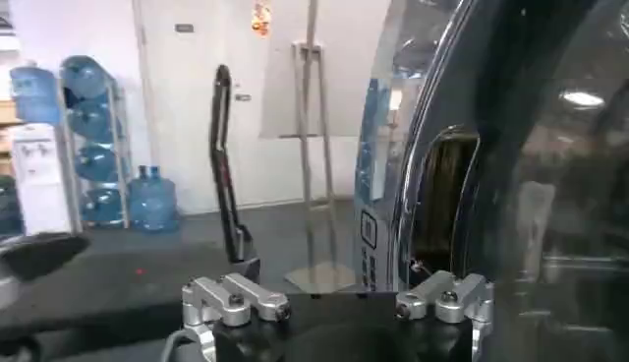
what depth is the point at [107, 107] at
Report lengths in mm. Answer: Roughly 2450 millimetres.
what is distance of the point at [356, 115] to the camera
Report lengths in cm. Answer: 149.4 centimetres, roughly.
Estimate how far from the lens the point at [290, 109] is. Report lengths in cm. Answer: Approximately 137.2 centimetres.
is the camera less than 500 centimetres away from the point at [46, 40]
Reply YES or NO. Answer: YES
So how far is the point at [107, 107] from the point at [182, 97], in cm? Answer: They're about 60.7 centimetres apart.
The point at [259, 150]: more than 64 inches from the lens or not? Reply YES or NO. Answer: YES
